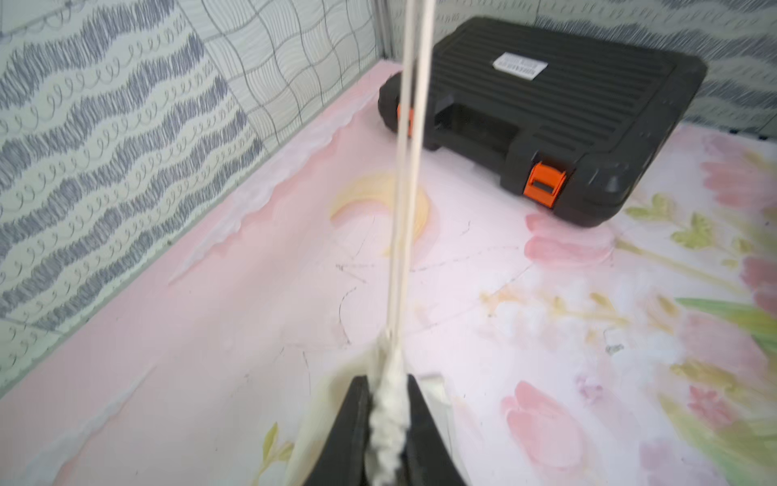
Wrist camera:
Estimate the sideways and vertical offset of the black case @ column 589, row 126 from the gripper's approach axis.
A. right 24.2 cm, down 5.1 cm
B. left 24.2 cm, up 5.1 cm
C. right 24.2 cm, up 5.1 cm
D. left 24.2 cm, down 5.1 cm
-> C
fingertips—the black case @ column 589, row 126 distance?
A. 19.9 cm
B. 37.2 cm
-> B
